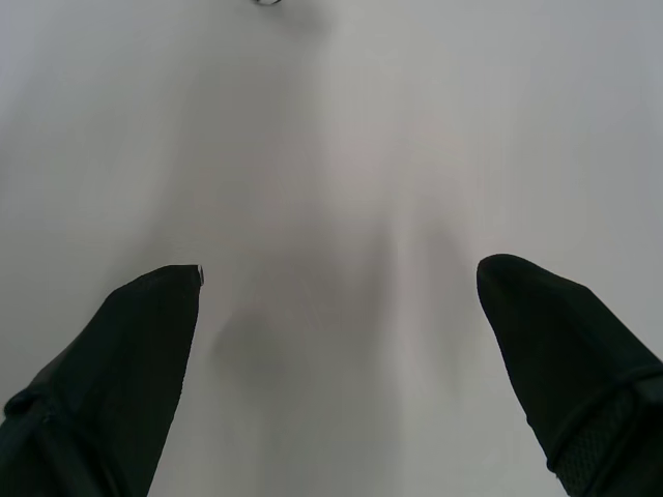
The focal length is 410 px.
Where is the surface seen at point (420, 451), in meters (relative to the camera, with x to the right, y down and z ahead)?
(0.026, 0.056, 0.112)

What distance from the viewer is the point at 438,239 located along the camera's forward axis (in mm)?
141

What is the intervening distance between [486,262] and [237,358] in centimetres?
7.0

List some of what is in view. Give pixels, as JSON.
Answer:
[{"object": "ball", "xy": [269, 3]}]

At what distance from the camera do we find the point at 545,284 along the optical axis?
0.075 meters

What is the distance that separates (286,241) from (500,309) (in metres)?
0.068

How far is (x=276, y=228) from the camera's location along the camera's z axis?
132 mm

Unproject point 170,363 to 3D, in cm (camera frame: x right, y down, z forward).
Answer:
(-3.2, 2.3, 8.2)

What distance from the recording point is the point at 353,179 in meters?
0.145

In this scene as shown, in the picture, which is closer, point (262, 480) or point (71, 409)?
point (71, 409)

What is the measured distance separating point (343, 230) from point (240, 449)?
72mm

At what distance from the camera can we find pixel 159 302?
0.077 meters

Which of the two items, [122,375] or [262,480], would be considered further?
[262,480]

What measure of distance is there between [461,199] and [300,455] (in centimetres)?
10.1

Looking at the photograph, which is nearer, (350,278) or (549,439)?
(549,439)

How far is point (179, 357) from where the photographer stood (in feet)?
0.290

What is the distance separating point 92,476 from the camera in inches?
2.31

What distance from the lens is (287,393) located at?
113mm
